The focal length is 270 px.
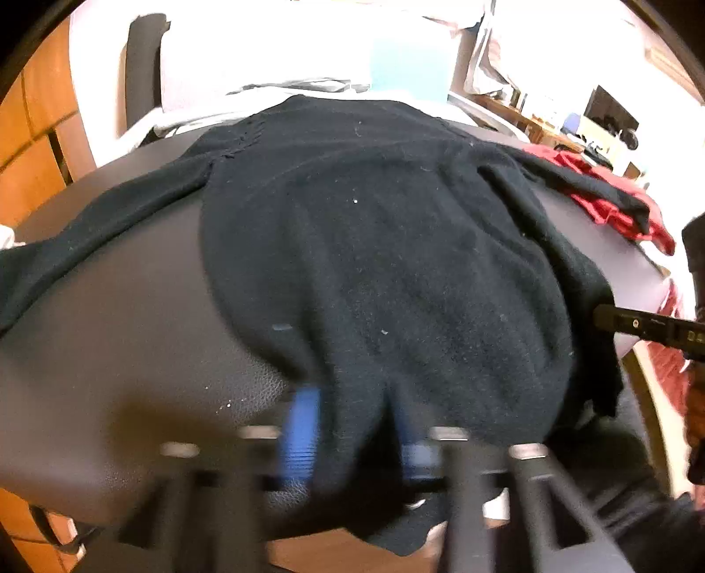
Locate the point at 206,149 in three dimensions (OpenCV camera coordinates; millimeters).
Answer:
(-176, -191, 255)

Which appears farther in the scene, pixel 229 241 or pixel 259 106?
pixel 259 106

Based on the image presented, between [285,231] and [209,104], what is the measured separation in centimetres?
78.1

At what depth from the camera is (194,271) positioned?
0.552ft

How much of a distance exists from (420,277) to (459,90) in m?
1.504

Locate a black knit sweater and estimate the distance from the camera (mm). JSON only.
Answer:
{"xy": [375, 243], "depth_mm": 179}

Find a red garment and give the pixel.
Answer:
(662, 236)

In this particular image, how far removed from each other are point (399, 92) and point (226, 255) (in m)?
0.892

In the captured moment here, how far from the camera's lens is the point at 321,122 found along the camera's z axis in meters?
0.299

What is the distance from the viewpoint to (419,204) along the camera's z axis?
20.6 centimetres

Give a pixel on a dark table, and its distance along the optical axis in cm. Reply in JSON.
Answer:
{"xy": [132, 331], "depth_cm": 13.9}

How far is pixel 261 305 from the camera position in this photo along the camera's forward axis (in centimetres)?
15.0

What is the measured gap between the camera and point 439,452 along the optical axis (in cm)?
6.8

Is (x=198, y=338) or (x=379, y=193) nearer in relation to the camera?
(x=198, y=338)

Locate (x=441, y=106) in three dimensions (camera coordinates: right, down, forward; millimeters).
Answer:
(337, -751, 774)

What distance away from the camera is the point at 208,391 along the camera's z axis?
0.410 ft

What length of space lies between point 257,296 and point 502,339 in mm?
147

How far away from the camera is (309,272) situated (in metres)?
0.159

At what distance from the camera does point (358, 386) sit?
120 millimetres

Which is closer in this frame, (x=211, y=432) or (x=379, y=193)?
(x=211, y=432)
